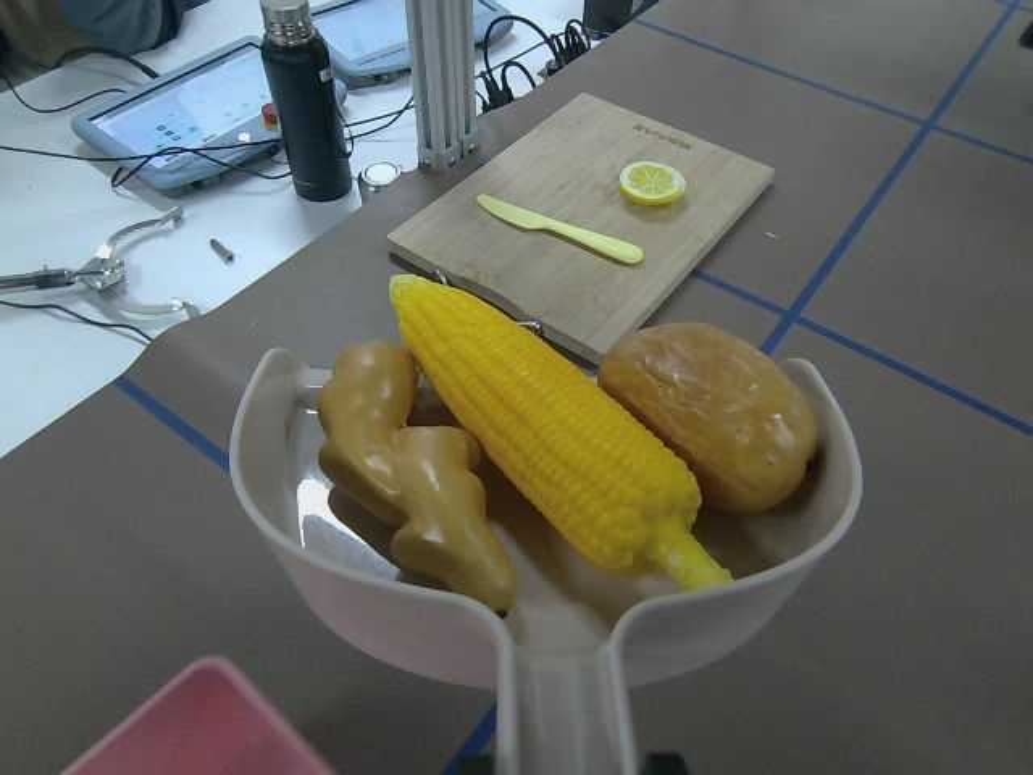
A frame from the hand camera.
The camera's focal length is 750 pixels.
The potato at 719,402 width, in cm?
4.5 centimetres or so.
